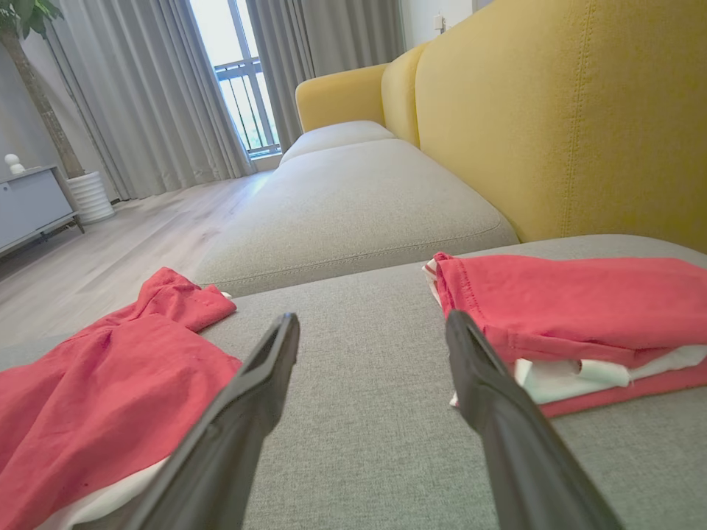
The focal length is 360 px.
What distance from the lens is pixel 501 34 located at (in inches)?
24.27

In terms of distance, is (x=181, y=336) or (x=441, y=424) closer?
(x=441, y=424)

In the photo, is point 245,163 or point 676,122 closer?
point 676,122

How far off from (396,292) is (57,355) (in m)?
0.277

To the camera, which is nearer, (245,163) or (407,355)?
(407,355)

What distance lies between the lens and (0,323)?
4.885 feet

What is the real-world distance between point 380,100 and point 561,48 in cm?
228.3

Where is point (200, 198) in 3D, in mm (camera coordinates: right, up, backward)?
(-1247, 541, -3056)

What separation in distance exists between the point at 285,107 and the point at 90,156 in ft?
5.761

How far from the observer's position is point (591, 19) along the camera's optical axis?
0.425 meters

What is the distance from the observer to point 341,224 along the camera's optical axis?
626 mm

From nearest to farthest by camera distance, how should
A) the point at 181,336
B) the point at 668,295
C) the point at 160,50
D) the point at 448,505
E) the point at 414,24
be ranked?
the point at 448,505, the point at 668,295, the point at 181,336, the point at 414,24, the point at 160,50

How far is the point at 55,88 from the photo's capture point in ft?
9.978

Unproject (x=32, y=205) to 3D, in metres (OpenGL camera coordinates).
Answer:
(-2.026, 0.374, -2.329)

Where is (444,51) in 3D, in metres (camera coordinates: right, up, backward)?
(0.246, 0.576, -1.006)

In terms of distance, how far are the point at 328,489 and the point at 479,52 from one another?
2.629 ft

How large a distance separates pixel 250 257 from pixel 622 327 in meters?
0.519

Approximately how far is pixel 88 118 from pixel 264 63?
5.410 ft

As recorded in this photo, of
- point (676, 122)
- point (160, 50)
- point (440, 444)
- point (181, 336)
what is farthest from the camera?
point (160, 50)

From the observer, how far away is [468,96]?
31.71 inches

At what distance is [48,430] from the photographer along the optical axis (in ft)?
0.678

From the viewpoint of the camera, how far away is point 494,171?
27.27 inches

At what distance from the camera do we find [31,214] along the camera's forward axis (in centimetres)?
231.5
